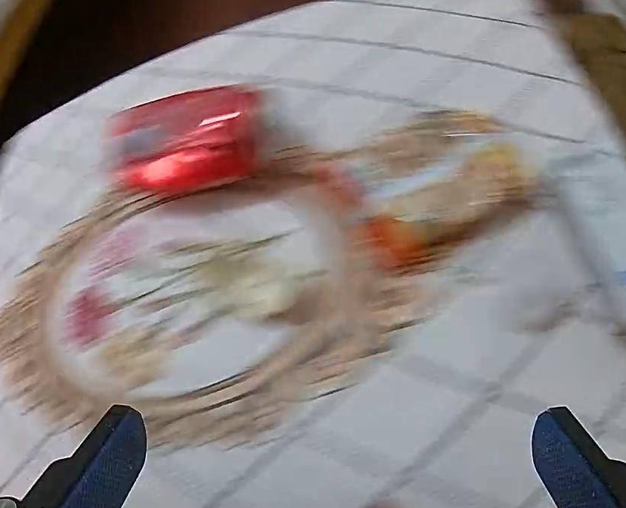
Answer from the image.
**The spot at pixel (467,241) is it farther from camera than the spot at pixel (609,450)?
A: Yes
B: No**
A

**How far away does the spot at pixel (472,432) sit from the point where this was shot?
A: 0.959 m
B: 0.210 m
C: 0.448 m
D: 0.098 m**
B

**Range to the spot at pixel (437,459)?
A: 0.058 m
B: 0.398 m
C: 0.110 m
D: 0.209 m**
D

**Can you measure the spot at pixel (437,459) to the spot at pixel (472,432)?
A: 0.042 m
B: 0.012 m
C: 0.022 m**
C

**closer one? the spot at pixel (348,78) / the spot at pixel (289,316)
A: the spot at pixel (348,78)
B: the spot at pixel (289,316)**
B

